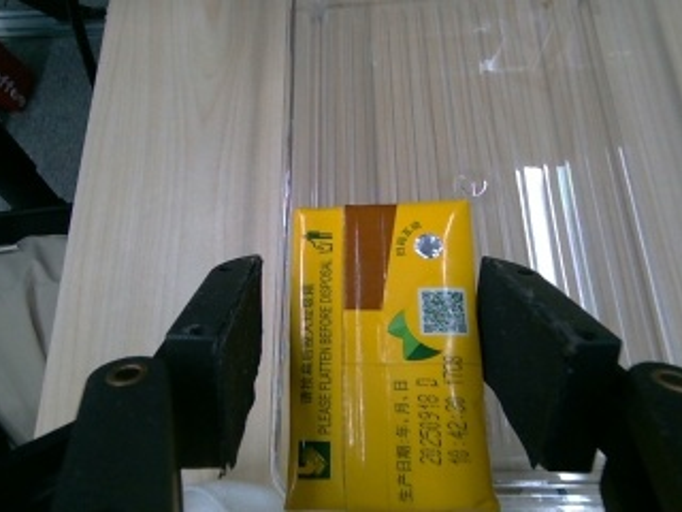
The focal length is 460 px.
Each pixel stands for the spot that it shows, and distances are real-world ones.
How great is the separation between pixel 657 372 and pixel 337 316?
54mm

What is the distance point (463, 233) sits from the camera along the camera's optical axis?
0.328 ft

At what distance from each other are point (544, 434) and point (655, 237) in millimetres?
187

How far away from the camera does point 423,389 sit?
9.1cm

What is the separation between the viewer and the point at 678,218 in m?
0.220

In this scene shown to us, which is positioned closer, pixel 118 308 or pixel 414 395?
pixel 414 395

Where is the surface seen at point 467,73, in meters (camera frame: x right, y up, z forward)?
(0.069, 0.099, 0.254)

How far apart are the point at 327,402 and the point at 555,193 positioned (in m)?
0.183

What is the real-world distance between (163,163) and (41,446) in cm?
20.7

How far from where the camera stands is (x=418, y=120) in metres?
0.246

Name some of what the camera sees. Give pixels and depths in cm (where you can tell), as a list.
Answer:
- clear plastic tray (299, 129)
- yellow drink carton (384, 361): 9.3 cm

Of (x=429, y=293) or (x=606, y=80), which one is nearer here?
(x=429, y=293)

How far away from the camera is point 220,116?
0.255m

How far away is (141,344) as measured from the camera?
0.703ft

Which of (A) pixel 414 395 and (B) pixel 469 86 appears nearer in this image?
(A) pixel 414 395

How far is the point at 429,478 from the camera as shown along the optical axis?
8.7cm

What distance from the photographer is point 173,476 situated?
48 millimetres

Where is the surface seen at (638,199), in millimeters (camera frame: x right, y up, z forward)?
(141, 27, 224)
